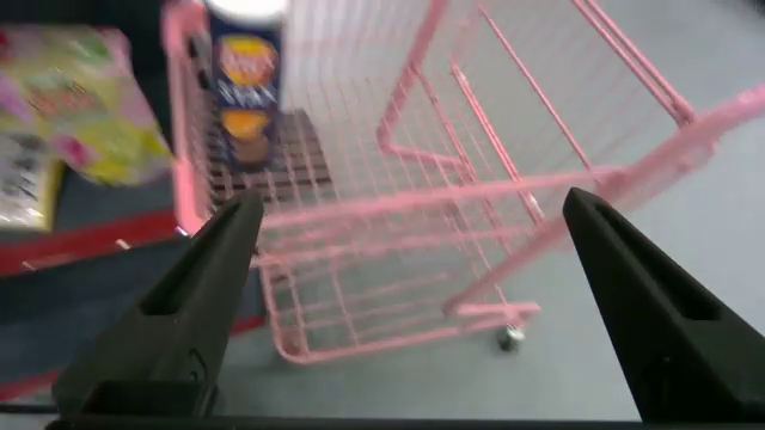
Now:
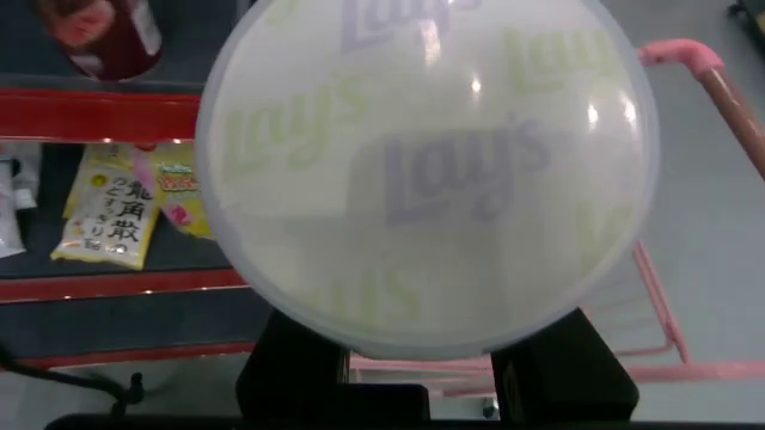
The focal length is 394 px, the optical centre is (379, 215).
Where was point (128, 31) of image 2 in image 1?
out of view
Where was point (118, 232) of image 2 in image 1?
[9, 191]
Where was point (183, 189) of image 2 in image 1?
[67, 110]
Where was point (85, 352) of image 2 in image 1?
[36, 375]
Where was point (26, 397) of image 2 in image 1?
out of view
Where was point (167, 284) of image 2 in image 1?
[88, 246]
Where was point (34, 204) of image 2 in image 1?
out of view
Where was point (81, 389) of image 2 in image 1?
[44, 422]
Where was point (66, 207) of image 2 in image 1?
out of view
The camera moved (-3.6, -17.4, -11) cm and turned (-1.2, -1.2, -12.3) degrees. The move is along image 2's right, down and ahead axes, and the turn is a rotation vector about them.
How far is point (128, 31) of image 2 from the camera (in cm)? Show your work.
Match in image 1: out of view, so can't triangulate
Estimated depth ≈ 26.1 cm
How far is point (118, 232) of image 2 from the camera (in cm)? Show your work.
Match in image 1: (9, 191)
Lens distortion: small
Without the rotation = (9, 191) rotated by (1.2, 1.2, 12.3) degrees = (37, 107)
Disparity in y = 107 - 232 = -125 px
Pixels from centre = 107 - 215 = -108 px
Depth = (focal length · move down - pixels from centre · move ahead) / disparity = (394 · (-17.4) - (-108) · (-11)) / (-125) = (-6855.6 - 1188) / (-125) = -8043.6 / (-125) = 64.3 cm
